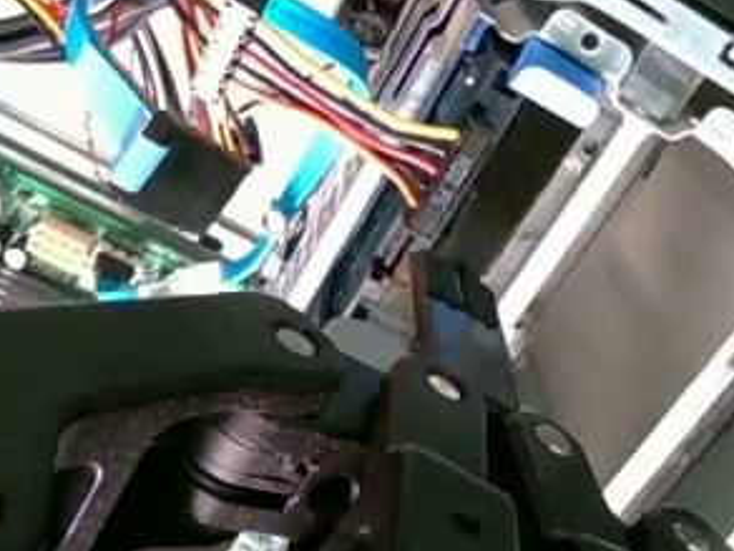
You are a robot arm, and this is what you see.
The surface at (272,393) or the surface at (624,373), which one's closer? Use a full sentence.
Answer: Out of the surface at (624,373) and the surface at (272,393), closest to the camera is the surface at (272,393).
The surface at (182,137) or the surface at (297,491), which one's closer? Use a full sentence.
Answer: Out of the surface at (297,491) and the surface at (182,137), closest to the camera is the surface at (297,491).
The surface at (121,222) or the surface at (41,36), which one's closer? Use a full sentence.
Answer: Out of the surface at (41,36) and the surface at (121,222), closest to the camera is the surface at (41,36).
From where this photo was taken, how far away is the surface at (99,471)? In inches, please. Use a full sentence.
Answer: The camera depth at the surface at (99,471) is 3.7 inches.
